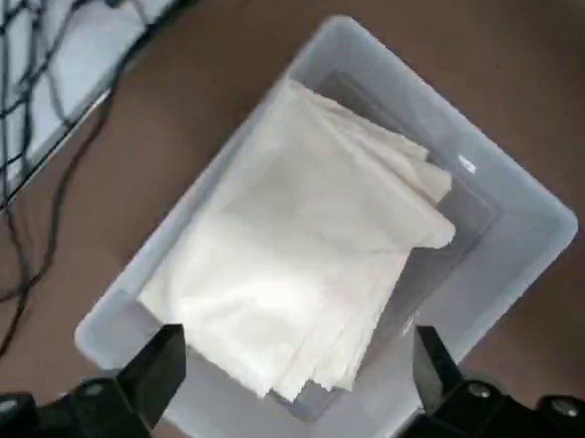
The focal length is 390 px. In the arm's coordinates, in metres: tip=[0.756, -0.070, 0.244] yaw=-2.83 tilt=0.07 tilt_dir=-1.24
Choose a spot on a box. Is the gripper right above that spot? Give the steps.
Box: at (458, 288)
Where the gripper would land: (316, 257)
Gap right in the picture ≈ 0.133 m
Gap up in the picture ≈ -0.041 m
Picture right, in the arm's axes = (cos(yaw), sin(yaw)) = (cos(-2.83), sin(-2.83)) = (-0.952, -0.307)
Picture up, in the arm's axes = (-sin(yaw), cos(yaw)) = (0.307, -0.952)
Move = gap right * picture right + gap up * picture up = 0.133 * (-0.952, -0.307) + (-0.041) * (0.307, -0.952) = (-0.139, -0.002) m
Target = tip + move = (0.756, -0.070) + (-0.139, -0.002) = (0.617, -0.072) m
Length of the move = sqrt((-0.139)^2 + (-0.002)^2) = 0.139 m
Lined up (within 0.02 m)? 0.139 >= 0.02, so no
